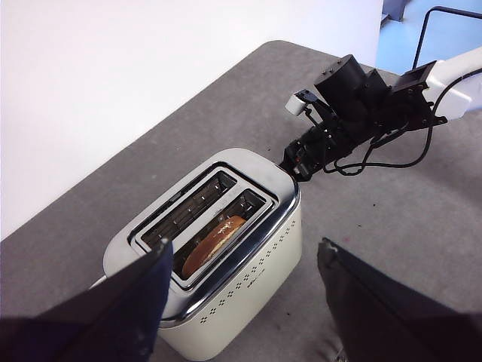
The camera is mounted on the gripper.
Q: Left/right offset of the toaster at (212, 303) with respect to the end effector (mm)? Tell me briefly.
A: Measured left/right from the fingertips, the toaster at (212, 303) sits 38 millimetres left.
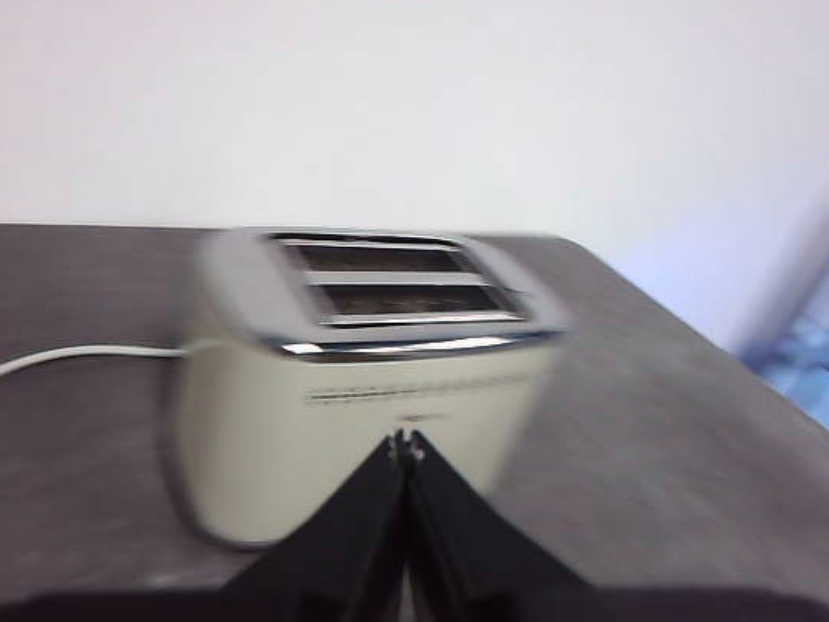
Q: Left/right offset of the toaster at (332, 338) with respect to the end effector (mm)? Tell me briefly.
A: Measured left/right from the fingertips, the toaster at (332, 338) sits 40 millimetres left.
